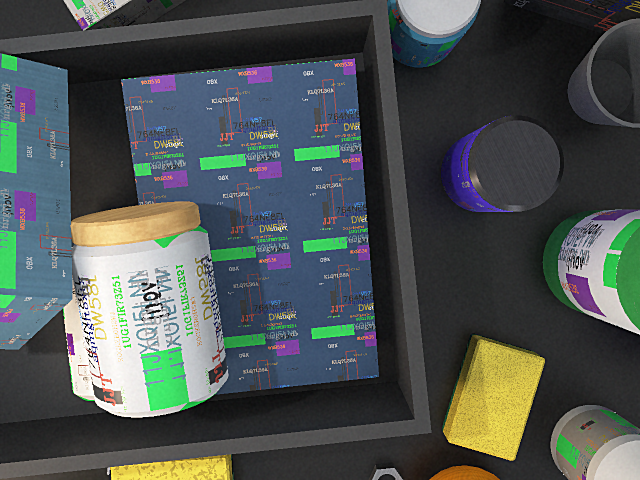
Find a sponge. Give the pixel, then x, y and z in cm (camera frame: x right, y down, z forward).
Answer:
(492, 397), at (14.0, 12.8, 59.7)

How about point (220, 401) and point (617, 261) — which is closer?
point (617, 261)

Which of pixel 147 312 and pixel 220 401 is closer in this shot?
pixel 147 312

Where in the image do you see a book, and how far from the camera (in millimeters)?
(269, 211), 531 millimeters

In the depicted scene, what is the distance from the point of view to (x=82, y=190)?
2.038ft

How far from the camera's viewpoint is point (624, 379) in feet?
2.066

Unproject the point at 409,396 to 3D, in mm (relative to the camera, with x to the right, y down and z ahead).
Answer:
(65, 113, 531)

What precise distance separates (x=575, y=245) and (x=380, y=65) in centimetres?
20.3

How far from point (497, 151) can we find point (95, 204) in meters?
0.334

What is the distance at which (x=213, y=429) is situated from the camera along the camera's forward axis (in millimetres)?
539

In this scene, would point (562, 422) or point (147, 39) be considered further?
point (562, 422)

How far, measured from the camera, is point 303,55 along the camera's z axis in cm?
60.4

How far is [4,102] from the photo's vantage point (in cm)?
46.8

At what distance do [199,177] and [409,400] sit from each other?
220 mm

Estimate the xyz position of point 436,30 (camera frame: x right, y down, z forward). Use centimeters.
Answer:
(8.1, -14.5, 50.9)

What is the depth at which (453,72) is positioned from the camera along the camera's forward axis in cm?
62.0

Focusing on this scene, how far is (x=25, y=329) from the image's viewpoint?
0.483 meters

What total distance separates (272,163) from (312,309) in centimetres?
11.2

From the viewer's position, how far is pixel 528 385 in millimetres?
597
